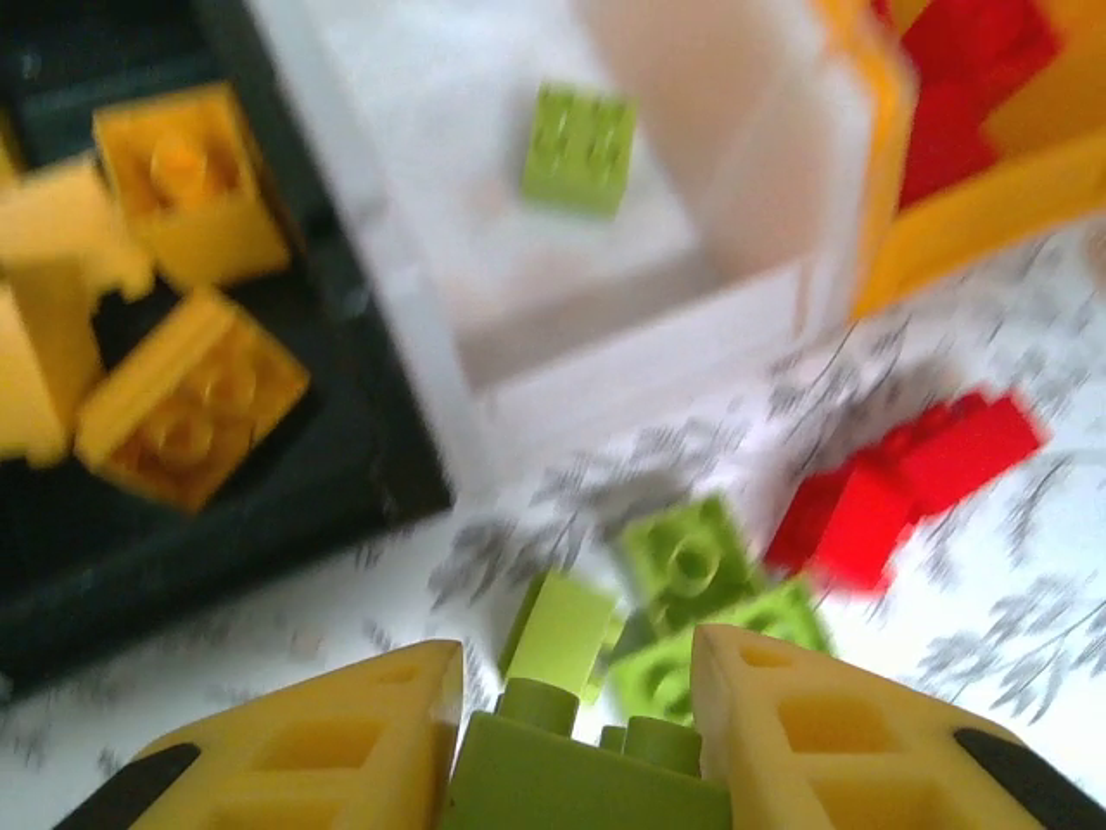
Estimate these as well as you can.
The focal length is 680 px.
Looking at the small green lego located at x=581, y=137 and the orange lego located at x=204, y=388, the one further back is the small green lego.
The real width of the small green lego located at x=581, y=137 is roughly 3 centimetres.
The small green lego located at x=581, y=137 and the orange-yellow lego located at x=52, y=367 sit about 16 centimetres from each other.
